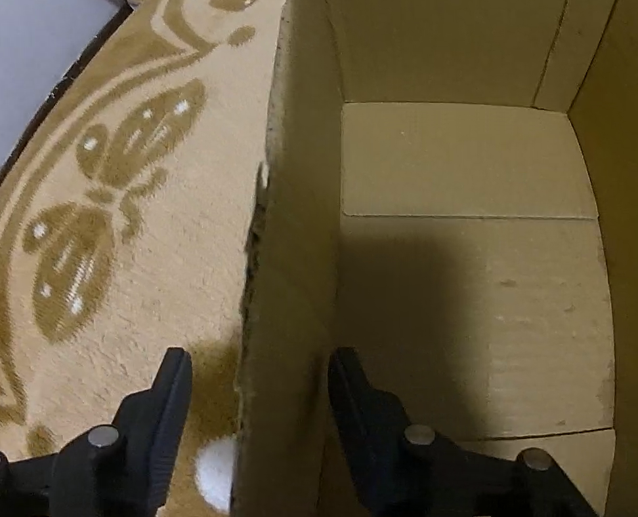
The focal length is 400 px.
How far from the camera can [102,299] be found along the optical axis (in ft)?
0.673

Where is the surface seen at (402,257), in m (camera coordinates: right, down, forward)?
(0.038, 0.000, 0.181)

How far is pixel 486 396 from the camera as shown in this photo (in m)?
0.154

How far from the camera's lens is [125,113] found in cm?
26.9

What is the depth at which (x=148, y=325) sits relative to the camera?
0.630 ft

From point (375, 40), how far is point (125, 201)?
0.570ft

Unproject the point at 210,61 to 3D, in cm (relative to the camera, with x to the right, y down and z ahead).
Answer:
(-7.6, -14.6, 26.7)

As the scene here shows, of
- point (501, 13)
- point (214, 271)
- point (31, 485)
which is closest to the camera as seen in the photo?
point (31, 485)

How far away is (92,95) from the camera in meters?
0.295

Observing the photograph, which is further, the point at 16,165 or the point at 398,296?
the point at 16,165

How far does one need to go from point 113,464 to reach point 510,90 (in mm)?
231

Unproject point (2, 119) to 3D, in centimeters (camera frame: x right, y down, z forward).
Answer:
(-80.2, -36.7, 76.4)

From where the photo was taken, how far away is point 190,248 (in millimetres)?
205

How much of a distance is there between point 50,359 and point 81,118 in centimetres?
20.2

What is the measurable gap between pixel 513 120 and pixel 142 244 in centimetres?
22.0

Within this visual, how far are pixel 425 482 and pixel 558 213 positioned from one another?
0.525ft

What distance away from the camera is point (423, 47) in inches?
6.69

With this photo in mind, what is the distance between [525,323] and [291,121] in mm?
135

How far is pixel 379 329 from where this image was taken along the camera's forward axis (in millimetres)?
171

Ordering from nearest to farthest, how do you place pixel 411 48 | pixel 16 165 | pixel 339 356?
pixel 339 356, pixel 411 48, pixel 16 165

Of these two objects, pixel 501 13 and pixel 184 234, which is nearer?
pixel 501 13

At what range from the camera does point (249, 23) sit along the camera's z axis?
0.276 metres

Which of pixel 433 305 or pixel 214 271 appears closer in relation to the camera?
pixel 433 305
